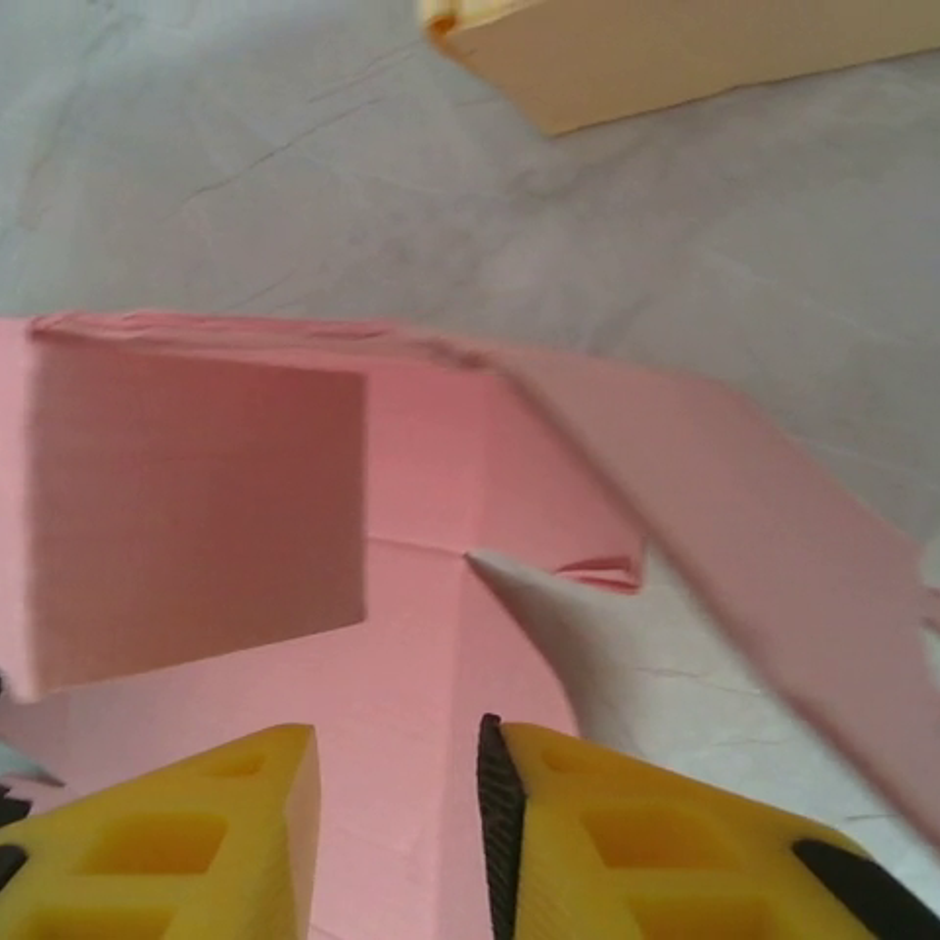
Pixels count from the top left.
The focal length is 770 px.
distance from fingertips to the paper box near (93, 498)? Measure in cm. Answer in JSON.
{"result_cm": 4.8}
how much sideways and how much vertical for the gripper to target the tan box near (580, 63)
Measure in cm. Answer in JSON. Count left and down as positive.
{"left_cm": -2.8, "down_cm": -7.7}
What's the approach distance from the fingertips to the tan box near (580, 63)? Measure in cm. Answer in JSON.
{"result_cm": 6.8}
